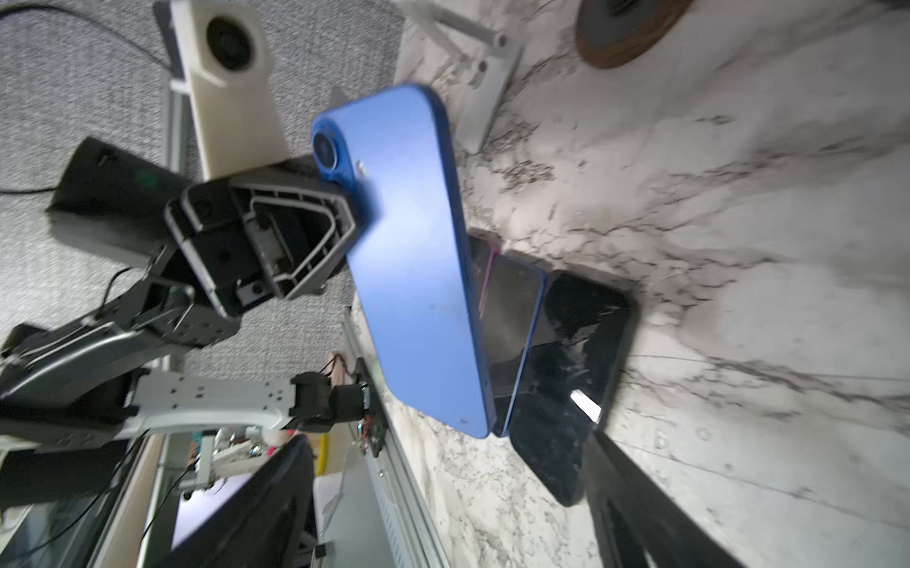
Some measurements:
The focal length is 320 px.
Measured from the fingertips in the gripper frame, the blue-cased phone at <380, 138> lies 2.0 centimetres to the left, 7.6 centimetres up and 6.0 centimetres forward.
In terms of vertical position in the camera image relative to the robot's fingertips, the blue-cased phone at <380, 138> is further up.
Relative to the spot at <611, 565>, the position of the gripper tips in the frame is higher.
